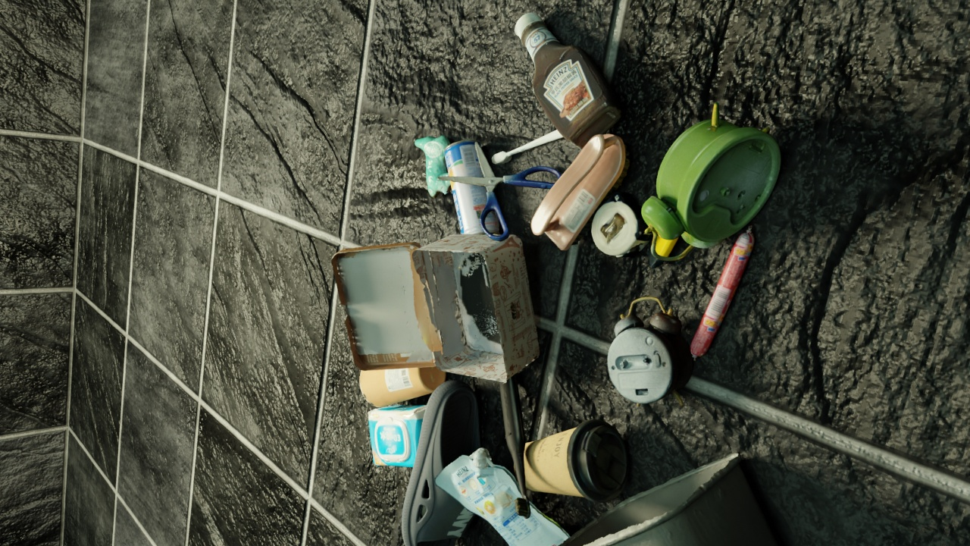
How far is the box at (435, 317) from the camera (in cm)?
93.1
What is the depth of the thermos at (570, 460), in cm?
83.3
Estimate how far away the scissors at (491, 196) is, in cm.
89.0
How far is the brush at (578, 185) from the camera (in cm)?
81.6
